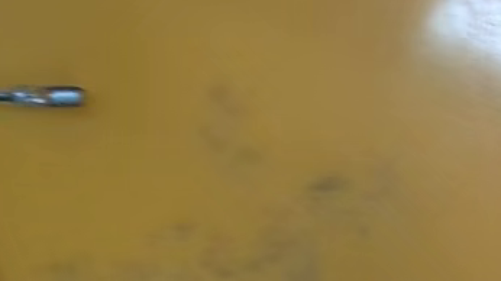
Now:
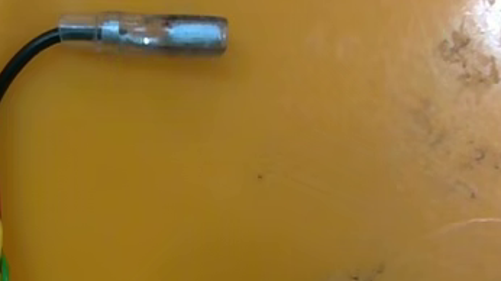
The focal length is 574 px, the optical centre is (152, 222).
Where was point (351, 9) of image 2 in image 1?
[156, 74]
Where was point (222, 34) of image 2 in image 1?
[79, 96]
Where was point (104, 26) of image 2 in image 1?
[16, 93]
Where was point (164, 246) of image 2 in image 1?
[64, 214]
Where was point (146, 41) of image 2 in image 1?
[39, 101]
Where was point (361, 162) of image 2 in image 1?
[173, 160]
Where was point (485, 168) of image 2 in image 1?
[248, 160]
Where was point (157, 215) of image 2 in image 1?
[58, 196]
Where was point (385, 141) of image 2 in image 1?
[186, 147]
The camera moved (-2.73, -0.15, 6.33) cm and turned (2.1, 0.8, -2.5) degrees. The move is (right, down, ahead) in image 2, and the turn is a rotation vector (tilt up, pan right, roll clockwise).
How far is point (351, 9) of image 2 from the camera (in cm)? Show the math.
Same point in image 1: (156, 74)
Lens distortion: small
Without the rotation = (156, 74) rotated by (-2.1, -0.8, 2.5) degrees = (154, 96)
Shift in x = 154 - 351 = -197 px
Pixels from centre = 154 - 152 = 2 px
Depth = (focal length * move right - pixels from centre * move ahead) / shift = (574 * (-2.73) - 2 * 6.33) / (-197) = (-1567.02 - 12.66) / (-197) = -1579.68 / (-197) = 8.0 cm
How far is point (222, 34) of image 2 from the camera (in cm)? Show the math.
Same point in image 1: (79, 96)
Lens distortion: small
Without the rotation = (79, 96) rotated by (-2.1, -0.8, 2.5) degrees = (76, 114)
Shift in x = 76 - 222 = -146 px
Pixels from centre = 76 - 152 = -76 px
Depth = (focal length * move right - pixels from centre * move ahead) / shift = (574 * (-2.73) - (-76) * 6.33) / (-146) = (-1567.02 - (-481.08)) / (-146) = -1085.94 / (-146) = 7.4 cm
